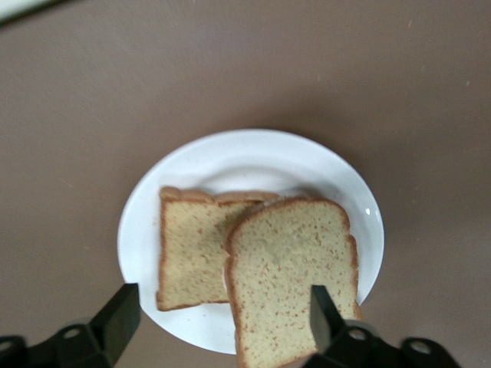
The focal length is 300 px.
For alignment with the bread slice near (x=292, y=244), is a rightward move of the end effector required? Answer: yes
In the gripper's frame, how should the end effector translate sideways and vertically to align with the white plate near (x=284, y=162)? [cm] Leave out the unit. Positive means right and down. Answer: [4.0, -6.9]
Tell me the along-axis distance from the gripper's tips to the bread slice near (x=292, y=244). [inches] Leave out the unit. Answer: 2.7
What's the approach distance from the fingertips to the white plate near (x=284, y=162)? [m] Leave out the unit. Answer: 0.078
